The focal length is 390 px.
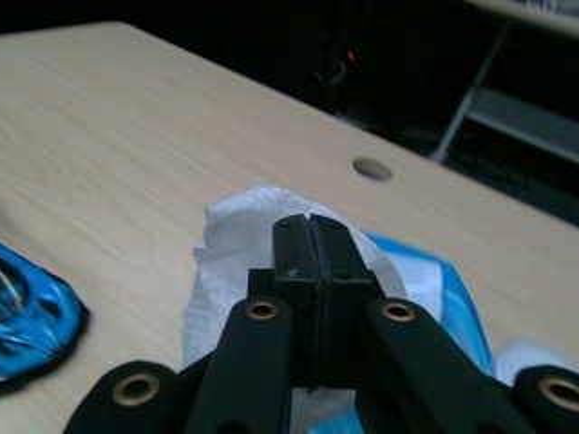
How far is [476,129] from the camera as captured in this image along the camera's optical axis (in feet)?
7.116

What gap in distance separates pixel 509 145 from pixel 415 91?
86.2 cm

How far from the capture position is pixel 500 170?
6.589 feet

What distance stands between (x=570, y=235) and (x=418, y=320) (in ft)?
1.567

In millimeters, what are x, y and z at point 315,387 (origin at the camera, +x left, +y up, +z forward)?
(-5, -34, 77)

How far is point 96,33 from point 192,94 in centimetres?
26.3

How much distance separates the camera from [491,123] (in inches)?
70.89

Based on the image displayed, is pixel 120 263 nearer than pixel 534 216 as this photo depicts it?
Yes

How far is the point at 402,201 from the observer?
43.3cm

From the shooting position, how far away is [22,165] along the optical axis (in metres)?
0.350

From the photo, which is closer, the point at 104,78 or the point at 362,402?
the point at 362,402

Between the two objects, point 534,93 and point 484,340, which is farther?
point 534,93

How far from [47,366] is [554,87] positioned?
2.296 meters

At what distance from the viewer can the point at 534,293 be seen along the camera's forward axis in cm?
36.1

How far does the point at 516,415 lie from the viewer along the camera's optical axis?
0.156 ft

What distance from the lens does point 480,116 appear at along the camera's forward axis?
1812 mm

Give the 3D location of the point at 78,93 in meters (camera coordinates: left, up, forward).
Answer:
(0.263, 0.155, 0.473)
